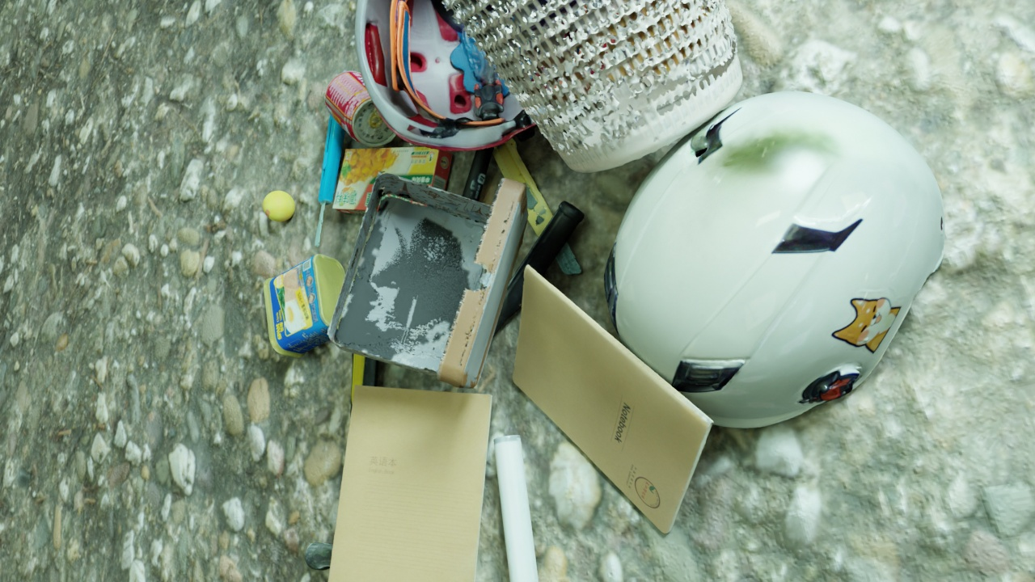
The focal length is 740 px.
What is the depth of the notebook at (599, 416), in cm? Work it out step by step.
Opposite edges: (527, 268), (668, 532)
True span across the view: about 25.2 cm
Apparent span = sqrt((668 - 527)^2 + (532 - 268)^2) = 299 px
Distance from the camera = focal length * true span / apparent span = 740 * 25.2 / 299 = 62.4 cm
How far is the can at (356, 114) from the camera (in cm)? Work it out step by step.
Opposite edges: (336, 75), (377, 147)
True span across the view: about 9.8 cm
Apparent span = sqrt((377 - 336)^2 + (147 - 75)^2) = 83 px
Distance from the camera = focal length * true span / apparent span = 740 * 9.8 / 83 = 87.4 cm
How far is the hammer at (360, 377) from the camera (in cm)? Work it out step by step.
Opposite edges: (370, 358), (318, 571)
True span across the view: about 24.0 cm
Apparent span = sqrt((370 - 318)^2 + (571 - 358)^2) = 219 px
Distance from the camera = focal length * true span / apparent span = 740 * 24.0 / 219 = 81.1 cm
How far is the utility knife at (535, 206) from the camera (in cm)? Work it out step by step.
Opposite edges: (502, 145), (572, 275)
True span across the view: about 15.2 cm
Apparent span = sqrt((572 - 502)^2 + (275 - 145)^2) = 148 px
Distance from the camera = focal length * true span / apparent span = 740 * 15.2 / 148 = 76.0 cm
